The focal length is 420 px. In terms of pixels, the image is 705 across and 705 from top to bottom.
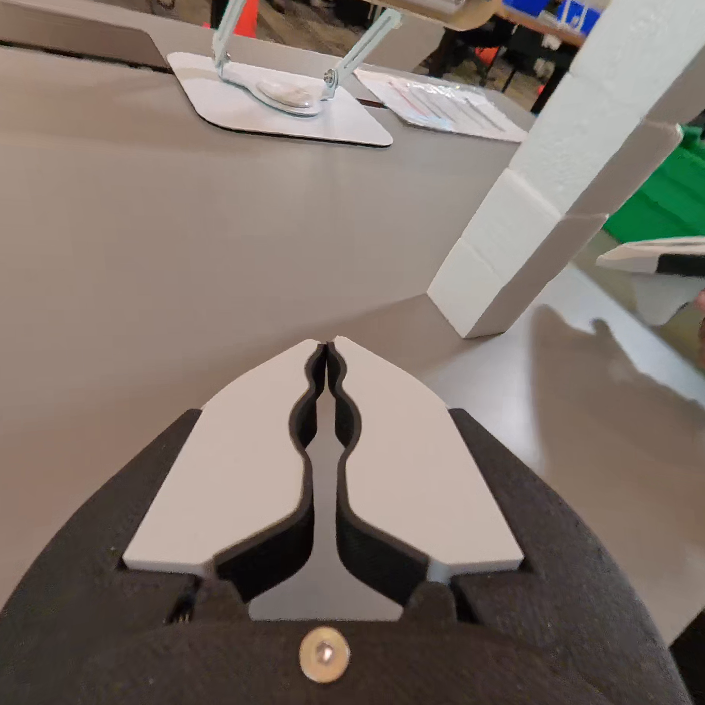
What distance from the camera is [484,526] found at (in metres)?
0.069

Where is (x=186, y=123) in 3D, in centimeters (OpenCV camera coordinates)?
(-15.0, -20.4, 37.5)

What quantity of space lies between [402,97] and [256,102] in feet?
0.919

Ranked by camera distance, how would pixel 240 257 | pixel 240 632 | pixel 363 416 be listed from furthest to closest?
pixel 240 257 → pixel 363 416 → pixel 240 632

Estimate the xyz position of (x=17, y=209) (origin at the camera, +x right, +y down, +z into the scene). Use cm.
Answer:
(-19.7, -8.3, 23.8)

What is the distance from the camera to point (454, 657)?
49 mm

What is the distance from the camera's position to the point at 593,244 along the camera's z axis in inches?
19.55

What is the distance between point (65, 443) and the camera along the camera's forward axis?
162 millimetres

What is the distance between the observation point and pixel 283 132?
41.6 centimetres

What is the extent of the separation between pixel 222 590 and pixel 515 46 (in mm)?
2791

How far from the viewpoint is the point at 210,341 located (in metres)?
0.223

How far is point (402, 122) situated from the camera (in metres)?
0.569

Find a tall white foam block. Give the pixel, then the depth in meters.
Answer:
[587, 144], 0.217 meters

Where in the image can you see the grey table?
(50, 251)

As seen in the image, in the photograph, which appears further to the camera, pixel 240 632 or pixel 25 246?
pixel 25 246

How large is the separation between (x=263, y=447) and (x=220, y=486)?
12 millimetres

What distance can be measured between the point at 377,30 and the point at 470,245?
0.310 meters

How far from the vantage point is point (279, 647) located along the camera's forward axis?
0.048 m
